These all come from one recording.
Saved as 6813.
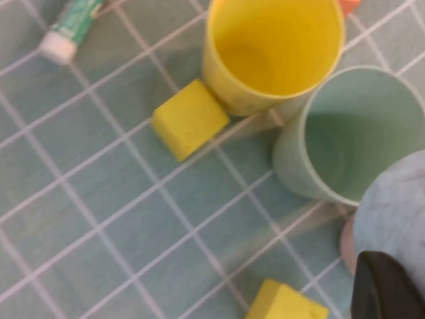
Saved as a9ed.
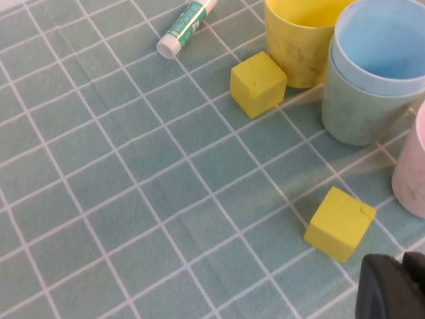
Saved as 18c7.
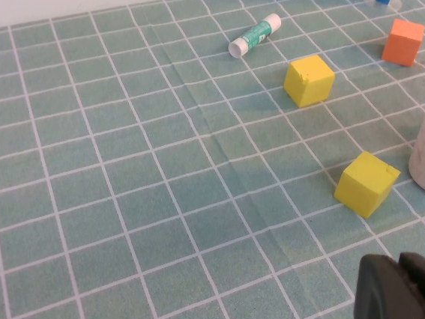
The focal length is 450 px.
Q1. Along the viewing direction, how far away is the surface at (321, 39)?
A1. 22.3 inches.

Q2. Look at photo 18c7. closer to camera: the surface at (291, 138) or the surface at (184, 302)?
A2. The surface at (184, 302).

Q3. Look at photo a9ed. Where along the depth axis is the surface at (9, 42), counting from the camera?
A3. 17.9 inches.

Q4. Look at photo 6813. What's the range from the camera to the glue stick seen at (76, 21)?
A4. 11.8 inches.

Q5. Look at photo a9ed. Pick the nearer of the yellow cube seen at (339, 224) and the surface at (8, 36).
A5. The yellow cube seen at (339, 224).

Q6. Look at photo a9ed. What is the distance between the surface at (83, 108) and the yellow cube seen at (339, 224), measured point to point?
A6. 9.6 inches.

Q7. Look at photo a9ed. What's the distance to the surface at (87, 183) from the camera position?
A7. 14.8 inches.

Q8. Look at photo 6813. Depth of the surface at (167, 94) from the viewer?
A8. 12.6 inches.

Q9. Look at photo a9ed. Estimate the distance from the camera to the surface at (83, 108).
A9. 16.3 inches.

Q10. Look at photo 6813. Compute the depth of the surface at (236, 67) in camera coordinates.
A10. 13.1 inches.

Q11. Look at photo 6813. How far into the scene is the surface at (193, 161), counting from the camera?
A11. 12.4 inches.

